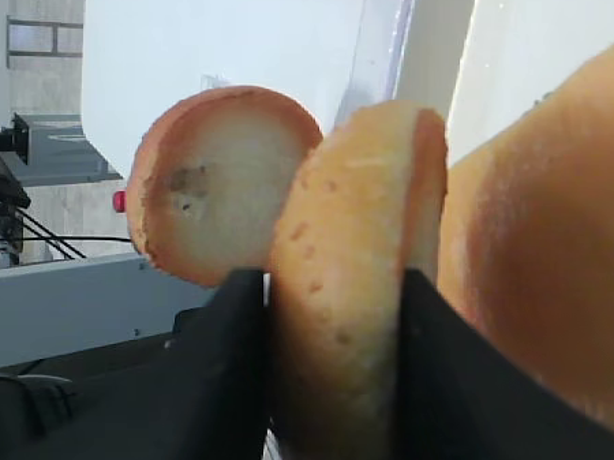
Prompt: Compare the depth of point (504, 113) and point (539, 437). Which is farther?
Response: Point (504, 113).

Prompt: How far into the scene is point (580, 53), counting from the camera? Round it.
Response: 8 in.

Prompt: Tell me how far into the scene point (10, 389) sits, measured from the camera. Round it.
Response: 17 in.

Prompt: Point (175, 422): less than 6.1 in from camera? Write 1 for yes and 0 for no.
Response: 1

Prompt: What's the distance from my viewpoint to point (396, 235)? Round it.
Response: 4 in.

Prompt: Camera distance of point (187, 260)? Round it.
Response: 12 in.

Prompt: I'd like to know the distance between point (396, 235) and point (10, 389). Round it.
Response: 15 in.

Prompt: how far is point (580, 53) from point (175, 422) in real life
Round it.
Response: 8 in.

